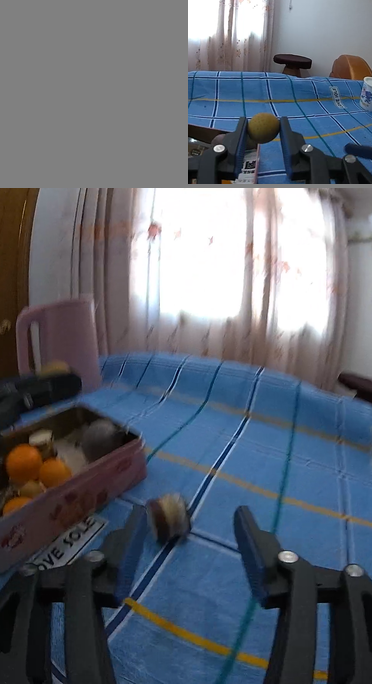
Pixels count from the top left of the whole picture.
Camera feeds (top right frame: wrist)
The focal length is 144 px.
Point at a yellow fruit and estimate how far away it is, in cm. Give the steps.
Pixel: (264, 127)
Endpoints: (262, 112), (264, 143)
Size in pixels = sqrt((264 - 262)^2 + (143 - 112)^2) = 31 px
Physical size ≈ 2.4 cm
Distance = focal length * physical size / size in pixels = 144 * 2.4 / 31 = 11.1 cm
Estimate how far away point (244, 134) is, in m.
0.099
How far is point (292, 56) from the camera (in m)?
2.288
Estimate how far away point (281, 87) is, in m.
0.441
